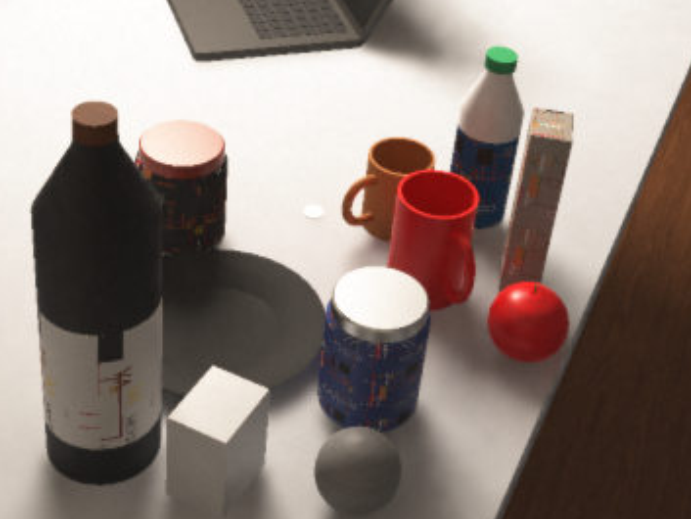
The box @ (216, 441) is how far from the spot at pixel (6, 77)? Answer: Roughly 25.8 inches.
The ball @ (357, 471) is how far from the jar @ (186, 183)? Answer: Roughly 13.3 inches.
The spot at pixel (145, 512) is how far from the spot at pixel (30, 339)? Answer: Roughly 8.4 inches.
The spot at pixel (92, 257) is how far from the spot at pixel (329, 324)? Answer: Roughly 9.0 inches.
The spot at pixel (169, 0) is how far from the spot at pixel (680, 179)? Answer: Roughly 51.5 inches.
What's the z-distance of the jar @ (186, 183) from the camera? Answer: Roughly 46.1 inches.
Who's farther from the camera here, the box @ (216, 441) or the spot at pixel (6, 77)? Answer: The spot at pixel (6, 77).
